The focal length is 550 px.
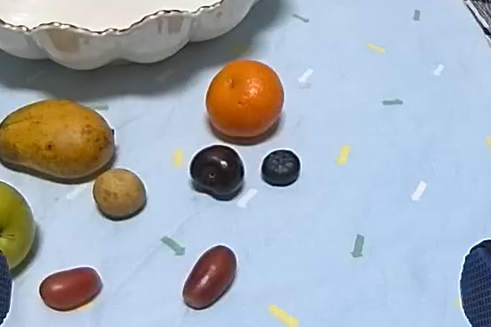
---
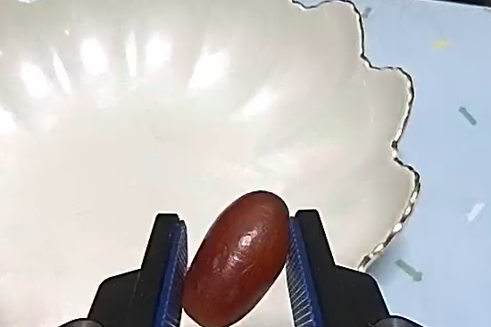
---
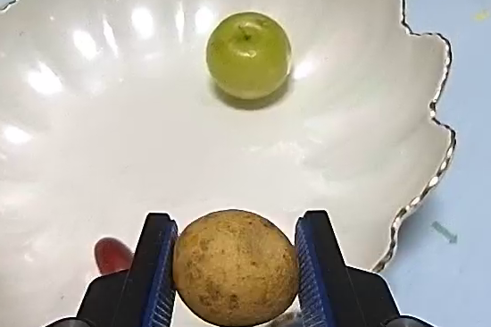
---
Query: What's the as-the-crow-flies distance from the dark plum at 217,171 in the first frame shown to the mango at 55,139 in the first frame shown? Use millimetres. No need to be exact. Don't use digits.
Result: ninety-one millimetres
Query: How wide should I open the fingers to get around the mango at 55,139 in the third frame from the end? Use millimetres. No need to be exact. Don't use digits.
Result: forty-seven millimetres
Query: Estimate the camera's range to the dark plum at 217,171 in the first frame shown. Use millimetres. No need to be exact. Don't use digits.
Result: two hundred eighty-eight millimetres
